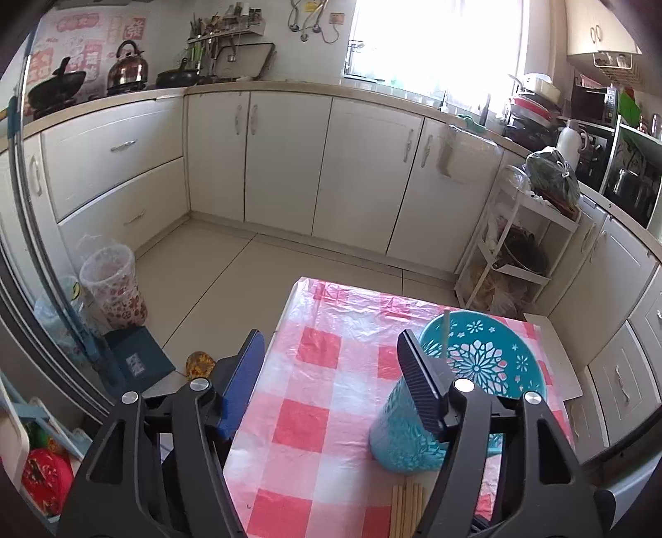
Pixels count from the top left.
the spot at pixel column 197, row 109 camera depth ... 37.1 inches.
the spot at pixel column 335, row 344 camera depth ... 13.5 inches.
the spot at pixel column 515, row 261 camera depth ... 32.5 inches.
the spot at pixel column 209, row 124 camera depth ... 38.9 inches.
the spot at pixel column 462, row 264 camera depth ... 44.4 inches.
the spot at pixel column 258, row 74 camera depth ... 45.1 inches.
